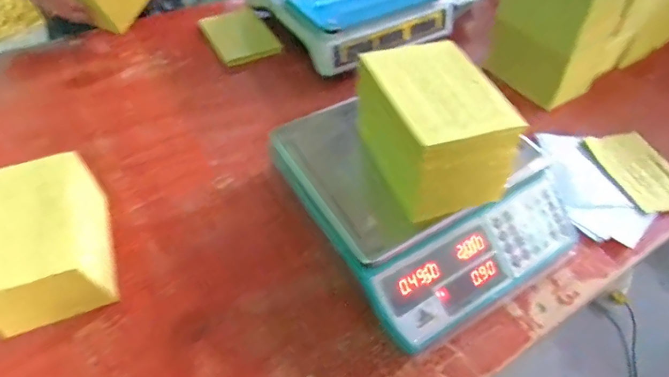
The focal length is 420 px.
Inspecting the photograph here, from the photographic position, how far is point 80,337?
46.6 cm

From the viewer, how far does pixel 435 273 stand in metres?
0.469

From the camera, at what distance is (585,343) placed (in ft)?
4.570

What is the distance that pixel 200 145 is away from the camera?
65.3cm

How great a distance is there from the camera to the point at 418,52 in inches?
18.83

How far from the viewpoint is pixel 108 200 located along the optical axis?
57.6 cm

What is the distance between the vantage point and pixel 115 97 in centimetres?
71.3

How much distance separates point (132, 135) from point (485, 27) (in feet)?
2.569

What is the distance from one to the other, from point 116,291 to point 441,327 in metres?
0.382

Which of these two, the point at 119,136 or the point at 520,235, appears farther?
the point at 119,136

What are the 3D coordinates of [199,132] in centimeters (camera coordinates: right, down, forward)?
(-21.7, -9.1, 66.9)

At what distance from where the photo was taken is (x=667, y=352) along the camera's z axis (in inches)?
57.81

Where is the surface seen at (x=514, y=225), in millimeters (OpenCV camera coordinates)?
(221, 46, 511)

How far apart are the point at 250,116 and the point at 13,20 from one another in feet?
7.561

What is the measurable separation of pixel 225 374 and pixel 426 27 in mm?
695

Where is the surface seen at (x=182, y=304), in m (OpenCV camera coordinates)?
(-0.182, 0.139, 0.496)

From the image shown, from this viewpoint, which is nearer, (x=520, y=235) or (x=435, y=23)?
(x=520, y=235)

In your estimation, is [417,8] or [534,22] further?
[417,8]

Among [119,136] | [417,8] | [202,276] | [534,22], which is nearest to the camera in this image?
[202,276]

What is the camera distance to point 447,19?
823mm

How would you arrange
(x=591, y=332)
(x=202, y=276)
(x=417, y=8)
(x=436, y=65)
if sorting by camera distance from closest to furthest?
(x=436, y=65)
(x=202, y=276)
(x=417, y=8)
(x=591, y=332)

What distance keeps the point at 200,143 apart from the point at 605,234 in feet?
2.099

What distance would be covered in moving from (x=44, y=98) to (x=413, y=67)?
62.9cm
